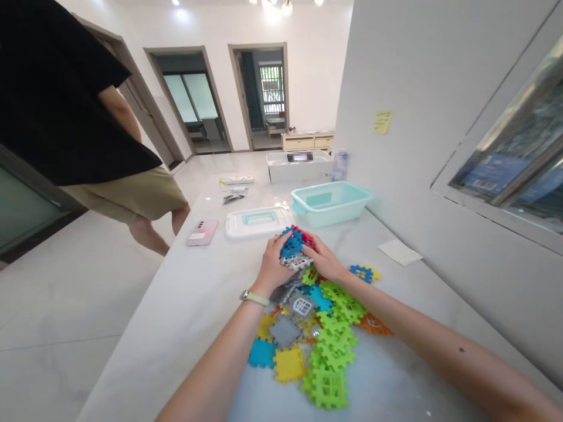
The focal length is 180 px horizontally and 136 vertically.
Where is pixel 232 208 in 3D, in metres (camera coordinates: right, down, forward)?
(-0.206, -0.014, 0.767)

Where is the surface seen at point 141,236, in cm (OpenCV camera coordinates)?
(-86.2, 20.7, 112.3)

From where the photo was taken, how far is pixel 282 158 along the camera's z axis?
1.046 m

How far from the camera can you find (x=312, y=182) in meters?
1.062

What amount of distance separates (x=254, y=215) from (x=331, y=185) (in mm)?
325

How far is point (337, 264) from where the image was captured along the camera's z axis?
362 millimetres

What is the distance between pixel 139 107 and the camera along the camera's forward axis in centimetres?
251.3

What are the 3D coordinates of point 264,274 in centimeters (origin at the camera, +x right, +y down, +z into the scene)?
(-3.5, 17.2, 37.6)

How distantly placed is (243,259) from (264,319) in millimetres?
199

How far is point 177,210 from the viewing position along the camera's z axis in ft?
3.809

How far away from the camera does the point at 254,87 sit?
5.555m

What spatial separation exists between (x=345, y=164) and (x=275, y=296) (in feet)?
2.432

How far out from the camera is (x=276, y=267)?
0.376 metres

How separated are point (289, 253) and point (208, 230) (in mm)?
373

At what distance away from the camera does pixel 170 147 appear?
3.311 metres

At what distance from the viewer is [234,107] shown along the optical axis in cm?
334.3
